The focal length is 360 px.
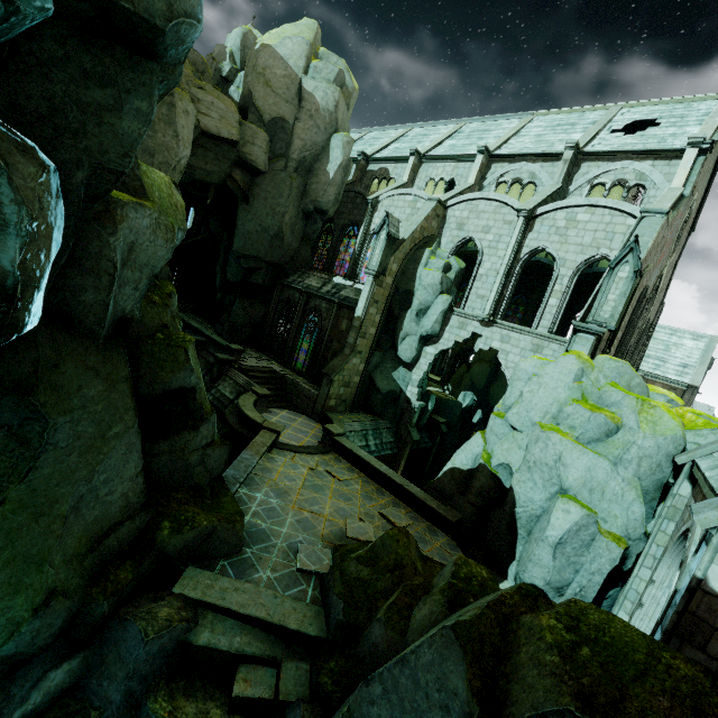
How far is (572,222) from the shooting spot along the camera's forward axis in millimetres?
19047

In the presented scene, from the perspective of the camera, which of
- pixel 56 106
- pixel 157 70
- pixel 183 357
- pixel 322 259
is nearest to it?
pixel 56 106

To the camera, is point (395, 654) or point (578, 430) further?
point (578, 430)

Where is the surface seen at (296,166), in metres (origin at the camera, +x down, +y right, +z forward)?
(-13.61, -4.40, 25.39)

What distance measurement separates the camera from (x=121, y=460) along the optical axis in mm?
7848

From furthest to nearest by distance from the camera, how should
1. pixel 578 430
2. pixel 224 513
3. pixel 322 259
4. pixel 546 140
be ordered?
pixel 322 259, pixel 546 140, pixel 578 430, pixel 224 513

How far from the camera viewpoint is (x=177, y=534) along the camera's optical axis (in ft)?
27.8

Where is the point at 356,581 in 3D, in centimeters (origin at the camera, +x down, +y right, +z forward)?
(521, -7, 840)

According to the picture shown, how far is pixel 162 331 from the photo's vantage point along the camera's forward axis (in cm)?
992

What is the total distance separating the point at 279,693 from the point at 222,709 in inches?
46.0

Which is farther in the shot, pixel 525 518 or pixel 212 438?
pixel 525 518

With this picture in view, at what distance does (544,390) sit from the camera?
13891 mm

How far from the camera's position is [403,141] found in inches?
1337

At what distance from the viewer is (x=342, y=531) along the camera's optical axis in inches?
482

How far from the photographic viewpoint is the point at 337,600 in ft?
26.9

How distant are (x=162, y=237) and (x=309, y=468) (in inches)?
432

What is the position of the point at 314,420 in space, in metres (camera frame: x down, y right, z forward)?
(3.77, -2.73, 22.12)

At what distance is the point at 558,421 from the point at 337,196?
73.7 ft

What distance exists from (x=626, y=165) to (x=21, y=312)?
90.0 feet

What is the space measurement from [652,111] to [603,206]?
1171 cm

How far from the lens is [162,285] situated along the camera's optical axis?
10969 mm

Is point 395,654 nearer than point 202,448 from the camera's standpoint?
Yes

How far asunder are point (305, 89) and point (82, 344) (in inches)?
989
